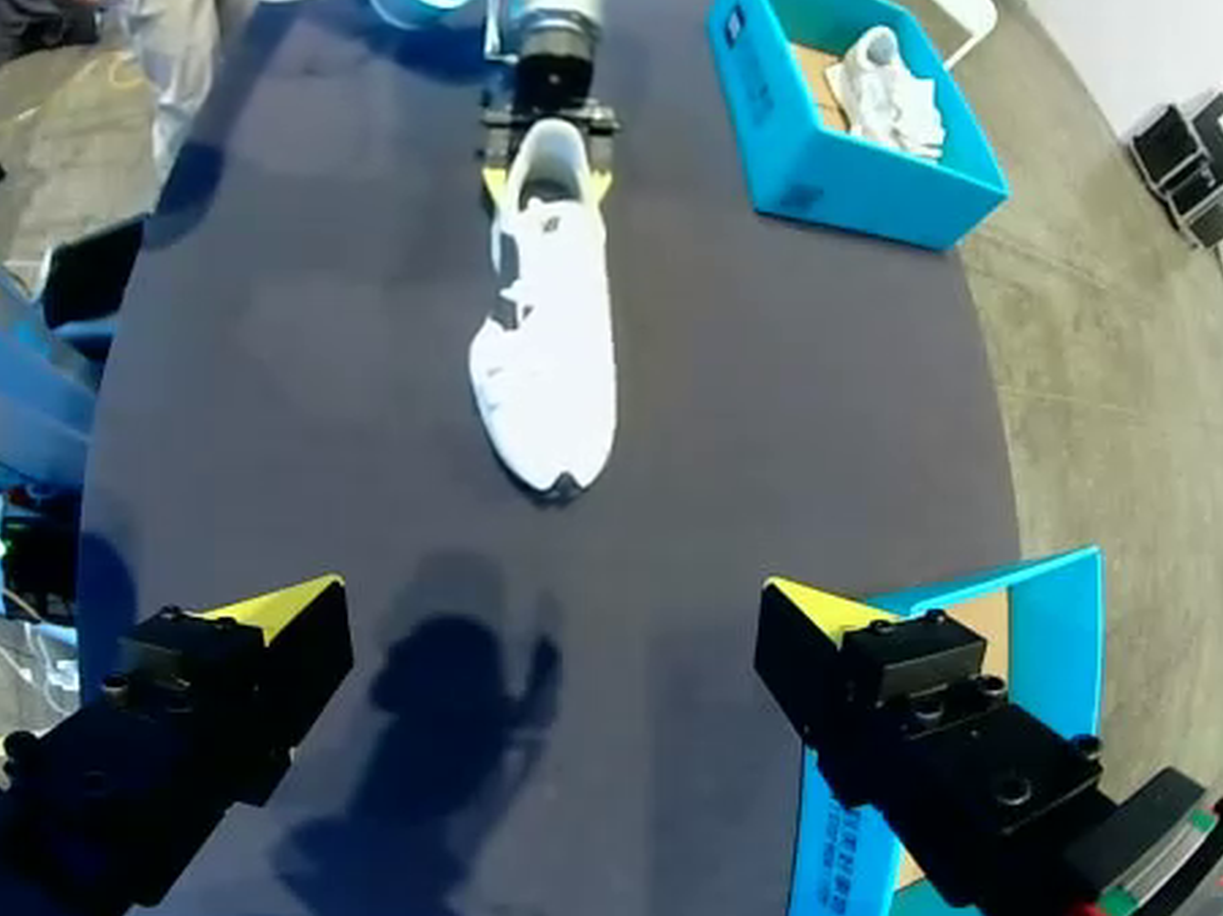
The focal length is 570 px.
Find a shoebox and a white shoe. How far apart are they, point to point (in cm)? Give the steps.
Shoebox: at (933, 207), depth ~ 53.3 cm
White shoe: at (547, 343), depth ~ 40.6 cm
Offset across the image ~ 47.1 cm
Depth offset = 53.3 - 40.6 = 12.7 cm
Total distance = sqrt(offset across the image**2 + depth offset**2) = sqrt(47.1**2 + 12.7**2) = 48.8 cm
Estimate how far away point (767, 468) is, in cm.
48.1
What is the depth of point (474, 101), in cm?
57.4
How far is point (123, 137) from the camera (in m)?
1.347
